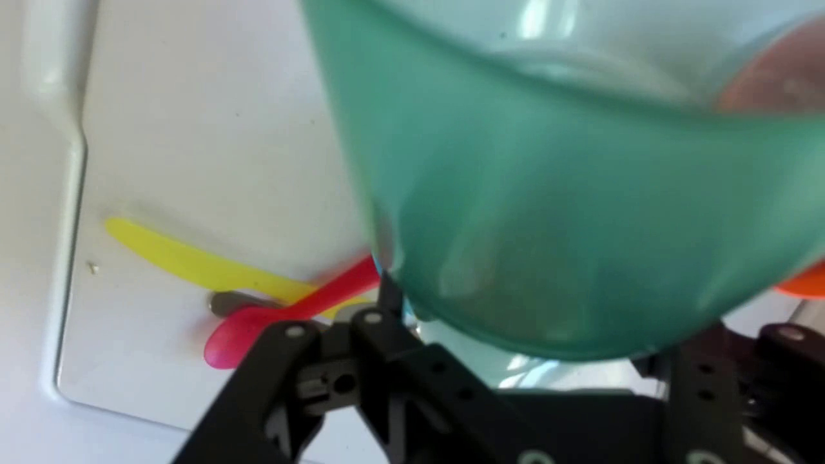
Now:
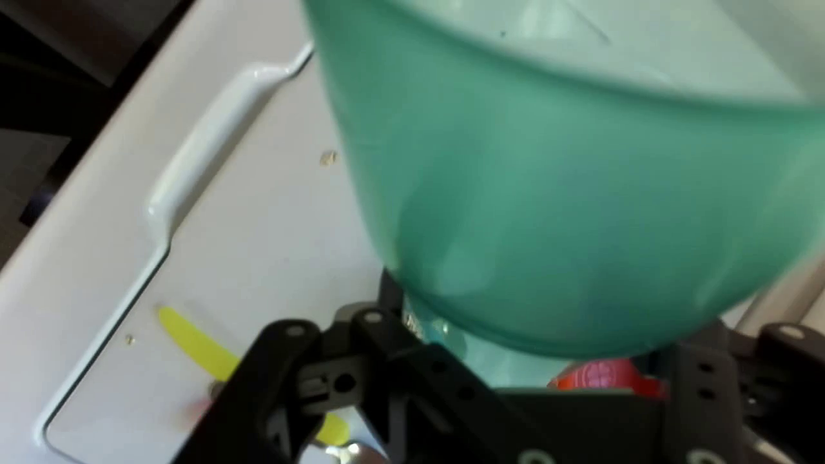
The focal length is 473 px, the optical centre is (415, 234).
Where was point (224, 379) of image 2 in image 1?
[220, 290]
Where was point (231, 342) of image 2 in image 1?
[211, 243]
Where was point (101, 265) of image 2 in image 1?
[16, 182]
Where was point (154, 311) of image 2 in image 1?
[104, 225]
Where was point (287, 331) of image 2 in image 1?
on the gripper
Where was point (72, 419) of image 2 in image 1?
[75, 368]
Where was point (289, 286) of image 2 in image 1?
[255, 152]
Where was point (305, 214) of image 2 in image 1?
[239, 39]
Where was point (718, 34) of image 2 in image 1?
out of view
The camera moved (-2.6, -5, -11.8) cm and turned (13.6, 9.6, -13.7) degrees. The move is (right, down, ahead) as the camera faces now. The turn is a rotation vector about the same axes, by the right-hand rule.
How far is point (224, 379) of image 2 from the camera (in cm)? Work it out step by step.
In image 1: (220, 290)
Lens distortion: small
Without the rotation = (220, 290) rotated by (-13.6, -9.6, 13.7) degrees = (83, 353)
Disparity in x = 83 − 224 = -141 px
Pixels from centre = 83 − 415 = -332 px
Depth = (focal length × move right − pixels from centre × move ahead) ÷ disparity = (473 × (-2.6) − (-332) × (-11.8)) ÷ (-141) = (-1229.8 − 3917.6) ÷ (-141) = -5147.4 ÷ (-141) = 36.5 cm
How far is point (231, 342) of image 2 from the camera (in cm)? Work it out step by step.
In image 1: (211, 243)
Lens distortion: small
Without the rotation = (211, 243) rotated by (-13.6, -9.6, 13.7) degrees = (93, 298)
Disparity in x = 93 − 231 = -138 px
Pixels from centre = 93 − 415 = -322 px
Depth = (focal length × move right − pixels from centre × move ahead) ÷ disparity = (473 × (-2.6) − (-322) × (-11.8)) ÷ (-138) = (-1229.8 − 3799.6) ÷ (-138) = -5029.4 ÷ (-138) = 36.4 cm
